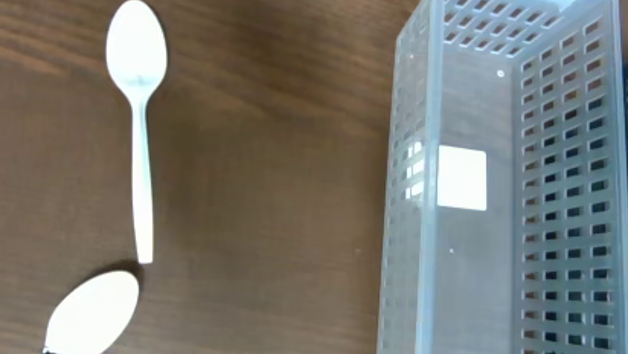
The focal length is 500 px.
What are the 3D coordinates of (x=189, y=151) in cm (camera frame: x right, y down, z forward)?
(-8.2, -1.6, 32.7)

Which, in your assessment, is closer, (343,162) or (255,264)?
(255,264)

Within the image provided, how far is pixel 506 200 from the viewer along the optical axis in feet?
1.24

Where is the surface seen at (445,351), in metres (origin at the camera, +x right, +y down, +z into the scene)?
(0.091, 0.121, 0.339)

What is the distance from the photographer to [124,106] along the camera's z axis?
32.3 cm

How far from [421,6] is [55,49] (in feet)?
0.79

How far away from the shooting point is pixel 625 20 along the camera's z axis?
452 millimetres

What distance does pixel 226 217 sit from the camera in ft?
1.06

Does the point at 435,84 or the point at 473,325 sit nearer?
the point at 435,84

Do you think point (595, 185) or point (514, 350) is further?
point (514, 350)

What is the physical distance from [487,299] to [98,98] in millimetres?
301

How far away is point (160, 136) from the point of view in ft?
1.06

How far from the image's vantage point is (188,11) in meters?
0.35

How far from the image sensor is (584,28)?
338mm

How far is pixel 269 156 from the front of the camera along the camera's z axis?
1.117 ft

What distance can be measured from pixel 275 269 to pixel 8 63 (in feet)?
0.70

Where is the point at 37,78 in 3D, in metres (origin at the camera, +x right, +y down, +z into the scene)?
(-0.176, -0.062, 0.313)

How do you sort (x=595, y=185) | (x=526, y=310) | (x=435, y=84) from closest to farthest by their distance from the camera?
1. (x=435, y=84)
2. (x=595, y=185)
3. (x=526, y=310)

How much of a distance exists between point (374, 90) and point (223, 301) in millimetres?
186

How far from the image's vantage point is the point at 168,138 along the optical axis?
0.33 meters

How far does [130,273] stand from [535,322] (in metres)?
0.27

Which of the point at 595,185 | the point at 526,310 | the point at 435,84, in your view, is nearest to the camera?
the point at 435,84

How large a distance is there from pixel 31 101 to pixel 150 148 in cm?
7.8
